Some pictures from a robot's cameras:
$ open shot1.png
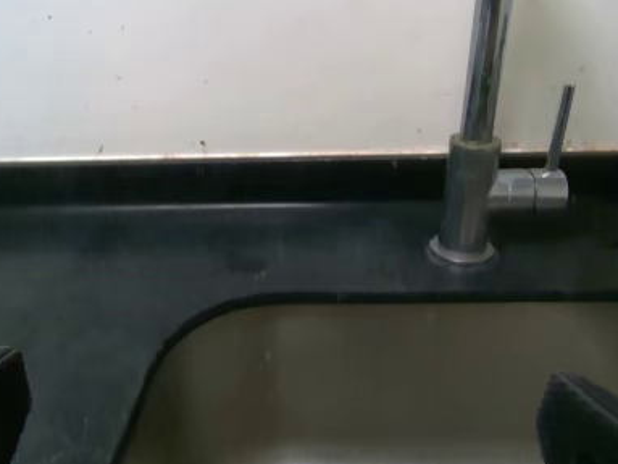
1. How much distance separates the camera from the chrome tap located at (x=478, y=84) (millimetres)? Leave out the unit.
359
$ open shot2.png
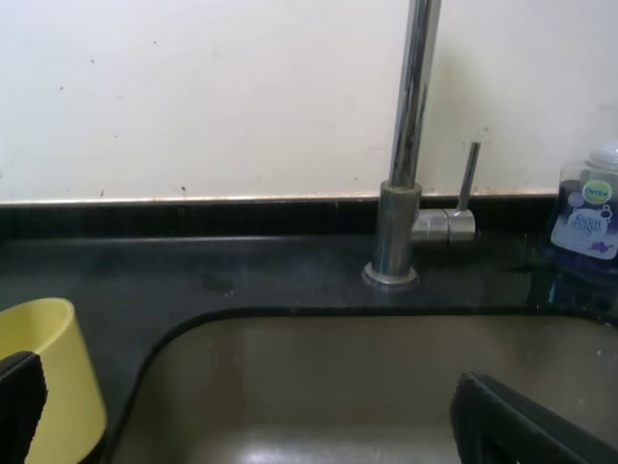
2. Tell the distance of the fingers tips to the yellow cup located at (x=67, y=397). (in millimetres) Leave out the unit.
163
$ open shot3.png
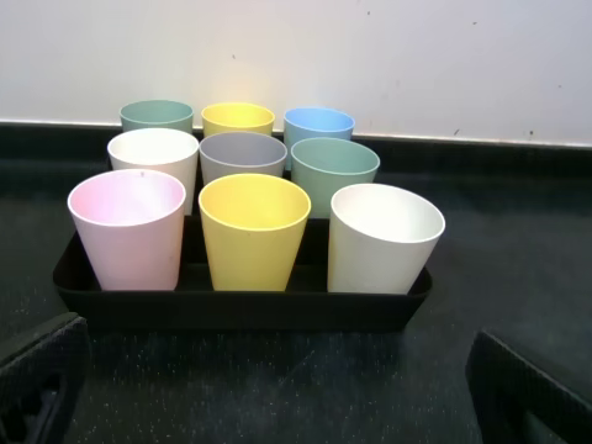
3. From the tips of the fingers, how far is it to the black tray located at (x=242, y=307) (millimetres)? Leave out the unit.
175
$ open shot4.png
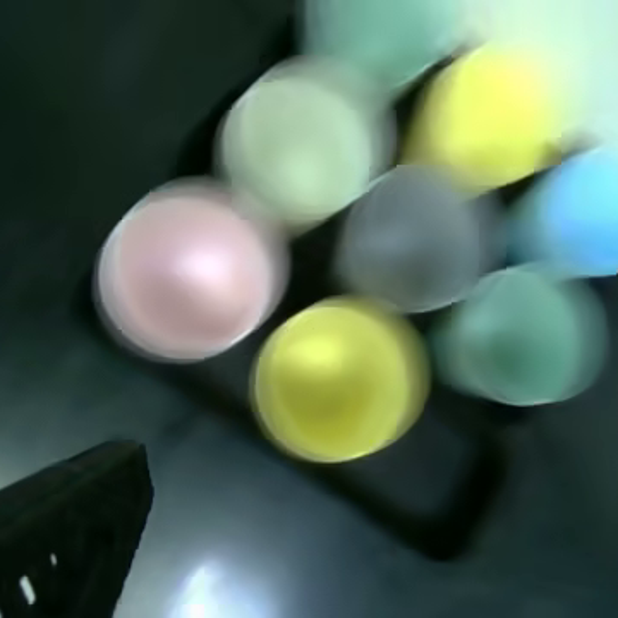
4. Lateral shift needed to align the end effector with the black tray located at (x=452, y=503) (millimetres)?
32 right
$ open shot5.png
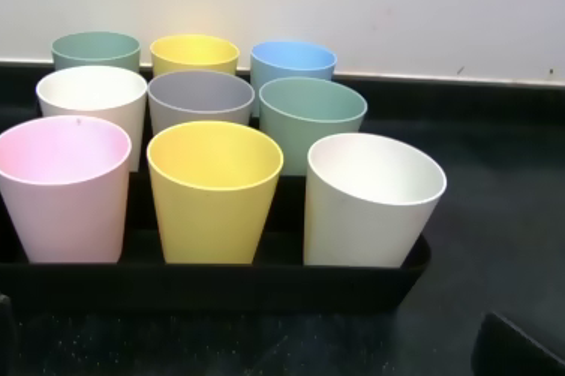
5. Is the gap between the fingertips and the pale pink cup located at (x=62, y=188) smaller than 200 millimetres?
yes
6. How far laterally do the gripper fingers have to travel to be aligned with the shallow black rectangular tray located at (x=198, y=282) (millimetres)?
21 left
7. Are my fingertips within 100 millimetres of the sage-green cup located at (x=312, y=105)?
no
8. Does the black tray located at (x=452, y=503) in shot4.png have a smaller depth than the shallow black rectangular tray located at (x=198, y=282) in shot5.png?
no
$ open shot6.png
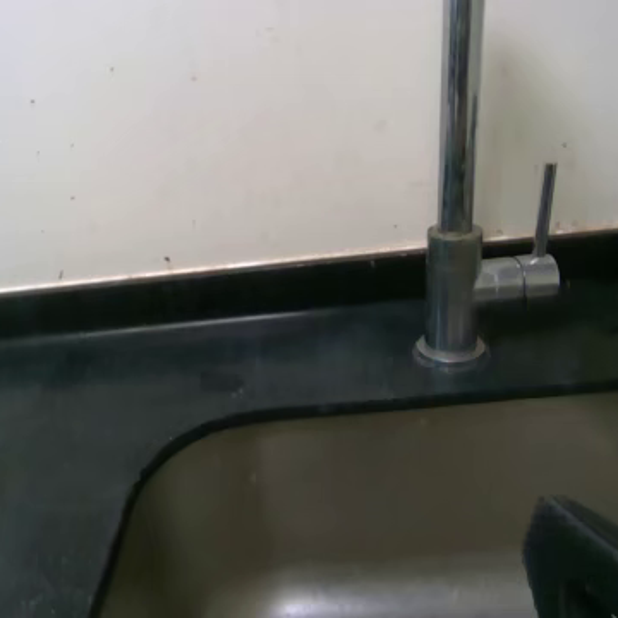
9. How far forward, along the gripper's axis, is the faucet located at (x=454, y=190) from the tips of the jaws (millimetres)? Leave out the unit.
290
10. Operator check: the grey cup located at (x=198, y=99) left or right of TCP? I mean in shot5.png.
left
